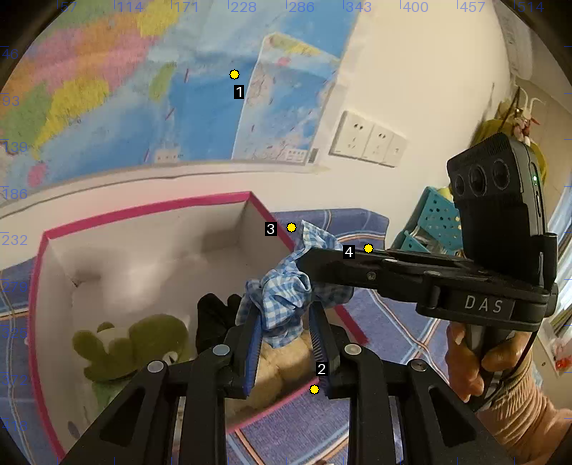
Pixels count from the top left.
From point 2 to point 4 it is 15 inches.
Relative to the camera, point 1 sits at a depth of 7 inches.
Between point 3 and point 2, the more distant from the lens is point 3.
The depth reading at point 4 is 20 inches.
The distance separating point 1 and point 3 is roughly 11 inches.
